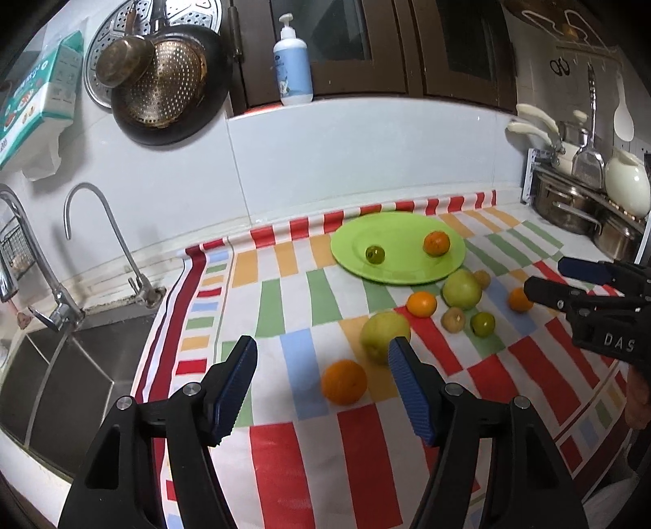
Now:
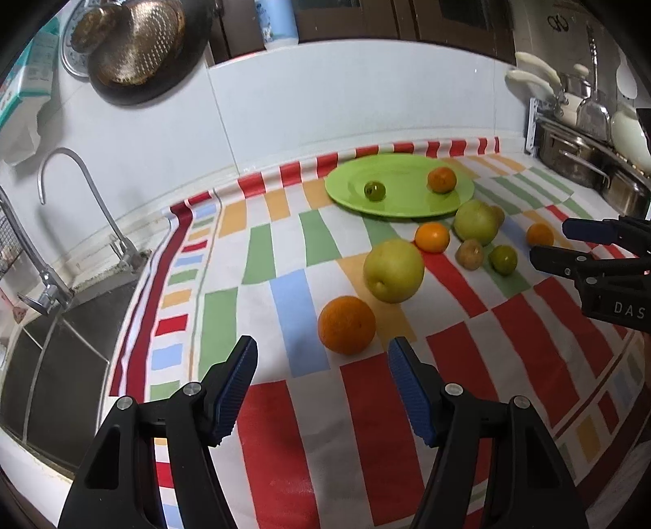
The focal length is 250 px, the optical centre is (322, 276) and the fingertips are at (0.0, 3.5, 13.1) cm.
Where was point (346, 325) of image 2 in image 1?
[343, 383]
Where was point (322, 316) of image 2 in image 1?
[324, 376]
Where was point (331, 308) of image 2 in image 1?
[332, 370]
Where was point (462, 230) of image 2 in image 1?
[448, 297]
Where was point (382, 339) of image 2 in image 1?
[372, 393]
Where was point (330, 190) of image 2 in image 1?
[335, 251]
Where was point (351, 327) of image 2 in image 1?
[347, 385]
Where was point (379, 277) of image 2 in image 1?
[372, 343]
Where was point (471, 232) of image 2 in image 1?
[456, 300]
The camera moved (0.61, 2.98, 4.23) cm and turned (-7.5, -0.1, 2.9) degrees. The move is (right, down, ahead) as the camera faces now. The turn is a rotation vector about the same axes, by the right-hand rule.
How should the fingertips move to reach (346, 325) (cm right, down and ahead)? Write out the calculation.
Same point in image 1: (343, 383)
Lens distortion: too large to triangulate
Estimated depth ≈ 15.5 cm
Right of the camera = (x - centre x) × depth / focal length = (346 - 322) × 15.5 / 250 = 1.5 cm
Down from the camera = (y - centre y) × depth / focal length = (325 - 276) × 15.5 / 250 = 3.0 cm
From the fingertips = (right, down, depth) - fingertips = (1.5, 3.0, 15.5) - (0.0, 3.5, 13.1) = (1.5, -0.5, 2.4) cm
Between the fingers? no
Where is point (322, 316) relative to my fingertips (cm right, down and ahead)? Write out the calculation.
Same point in image 1: (324, 376)
Lens distortion: too large to triangulate
Estimated depth ≈ 16.4 cm
Right of the camera = (x - centre x) × depth / focal length = (322 - 322) × 16.4 / 250 = 0.0 cm
Down from the camera = (y - centre y) × depth / focal length = (316 - 276) × 16.4 / 250 = 2.6 cm
From the fingertips = (right, down, depth) - fingertips = (0.0, 2.6, 16.4) - (0.0, 3.5, 13.1) = (0.0, -0.9, 3.3) cm
Between the fingers? no
